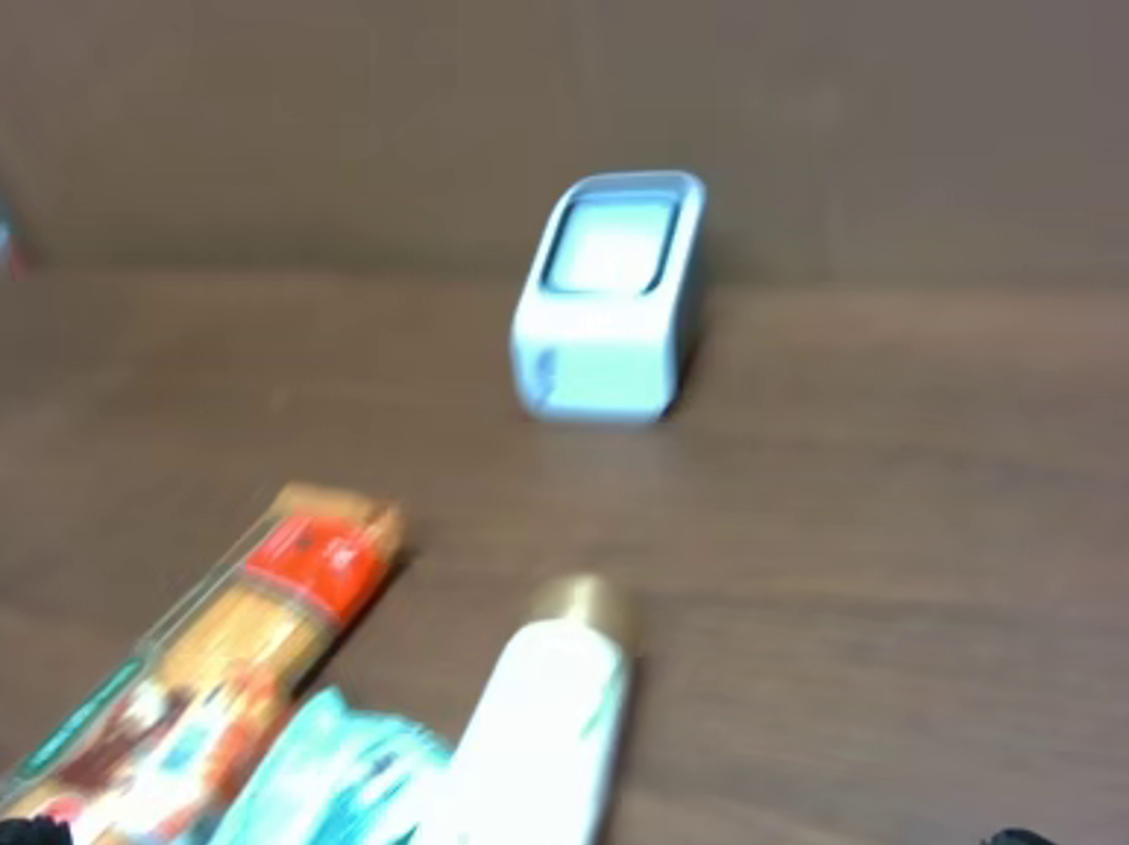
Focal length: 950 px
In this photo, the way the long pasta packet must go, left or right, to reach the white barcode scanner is right.
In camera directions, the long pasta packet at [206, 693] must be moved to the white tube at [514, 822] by 4.7in to the right, 1.4in down and 1.8in back.
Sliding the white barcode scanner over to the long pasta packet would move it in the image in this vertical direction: down.
